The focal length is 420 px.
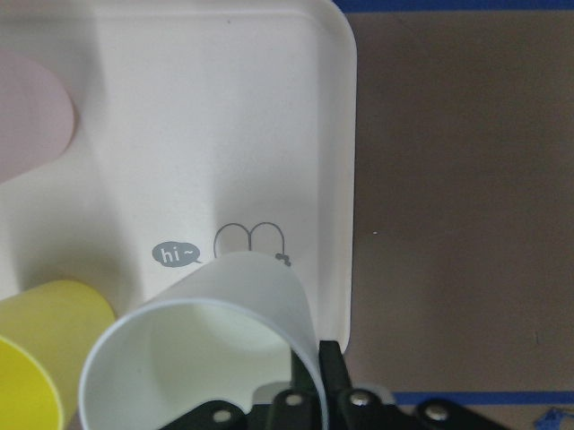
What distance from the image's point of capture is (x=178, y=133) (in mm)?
232

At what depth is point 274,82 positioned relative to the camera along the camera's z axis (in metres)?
0.224

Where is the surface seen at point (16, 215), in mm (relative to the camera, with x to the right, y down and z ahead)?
(-160, -1, 244)

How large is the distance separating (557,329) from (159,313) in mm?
240

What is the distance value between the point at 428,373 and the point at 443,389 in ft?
0.053

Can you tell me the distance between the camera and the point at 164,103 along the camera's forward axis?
228mm

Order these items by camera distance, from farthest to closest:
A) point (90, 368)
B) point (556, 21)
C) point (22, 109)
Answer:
point (556, 21) > point (22, 109) > point (90, 368)

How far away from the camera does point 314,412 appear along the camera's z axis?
11.0 cm

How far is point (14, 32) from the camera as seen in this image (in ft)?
0.718

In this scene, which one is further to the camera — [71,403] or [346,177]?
[346,177]

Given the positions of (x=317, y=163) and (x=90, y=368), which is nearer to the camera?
(x=90, y=368)

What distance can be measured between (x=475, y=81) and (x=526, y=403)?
8.29 inches

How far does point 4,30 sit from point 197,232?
147 mm

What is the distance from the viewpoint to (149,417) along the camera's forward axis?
6.24 inches

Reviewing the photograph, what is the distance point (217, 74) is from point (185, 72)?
1.7 cm

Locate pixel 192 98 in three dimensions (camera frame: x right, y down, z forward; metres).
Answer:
(-0.053, -0.064, 0.227)

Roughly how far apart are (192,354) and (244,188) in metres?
0.095

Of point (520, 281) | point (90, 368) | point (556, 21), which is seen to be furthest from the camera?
point (520, 281)

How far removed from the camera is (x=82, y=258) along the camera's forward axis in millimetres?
251

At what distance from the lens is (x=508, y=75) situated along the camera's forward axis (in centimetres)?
22.4

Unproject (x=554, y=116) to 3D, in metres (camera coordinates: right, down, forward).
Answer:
(0.146, -0.056, 0.229)

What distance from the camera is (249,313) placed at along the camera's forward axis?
5.07 inches

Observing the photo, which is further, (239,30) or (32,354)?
(239,30)
